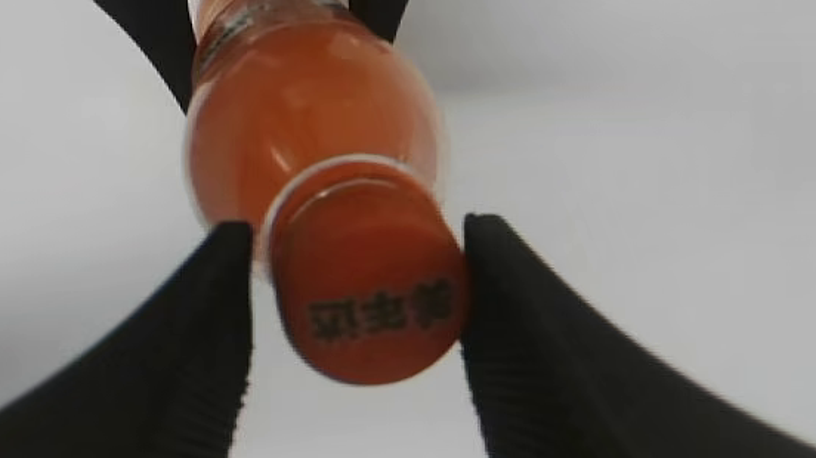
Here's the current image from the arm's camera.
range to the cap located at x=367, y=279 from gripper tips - 2.4 cm
